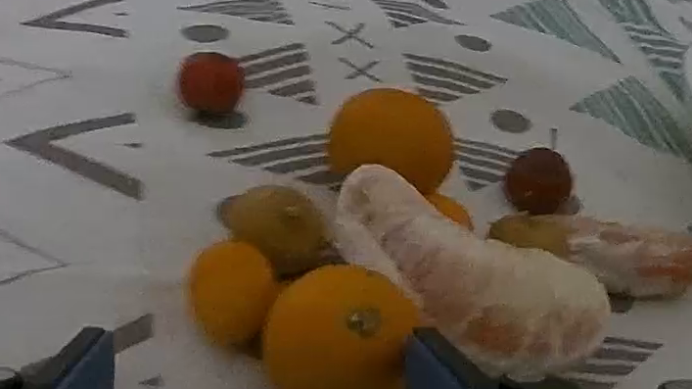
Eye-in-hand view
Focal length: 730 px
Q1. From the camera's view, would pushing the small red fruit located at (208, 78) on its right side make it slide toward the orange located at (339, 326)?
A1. no

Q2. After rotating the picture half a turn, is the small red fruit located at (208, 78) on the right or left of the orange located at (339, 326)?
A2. right

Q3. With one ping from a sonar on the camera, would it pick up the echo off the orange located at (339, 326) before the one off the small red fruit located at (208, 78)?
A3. yes

